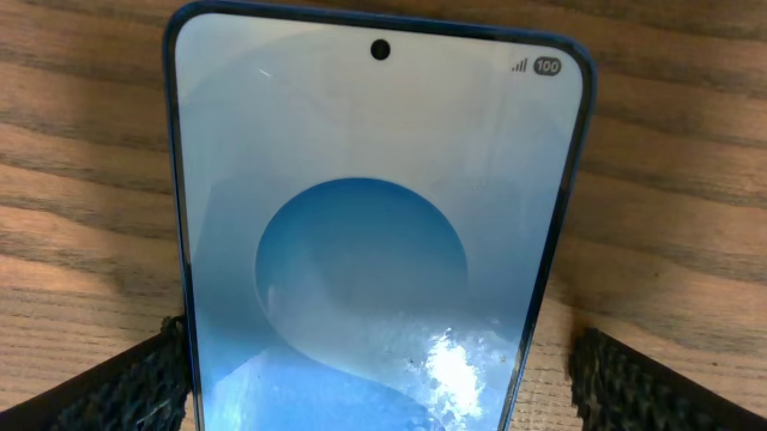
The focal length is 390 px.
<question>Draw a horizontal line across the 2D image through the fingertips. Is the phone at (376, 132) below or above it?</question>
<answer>above</answer>
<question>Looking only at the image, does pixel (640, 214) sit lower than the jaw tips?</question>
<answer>no</answer>
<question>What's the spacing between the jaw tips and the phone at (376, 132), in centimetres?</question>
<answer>approx. 5.4 cm</answer>
